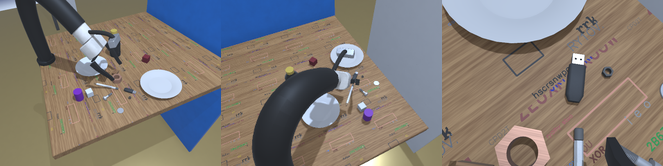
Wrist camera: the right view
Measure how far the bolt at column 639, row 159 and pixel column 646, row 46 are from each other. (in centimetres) 11.7 cm
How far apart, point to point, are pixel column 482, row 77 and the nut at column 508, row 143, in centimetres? 7.1 cm
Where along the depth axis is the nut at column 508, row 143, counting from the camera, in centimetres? 15.5 cm
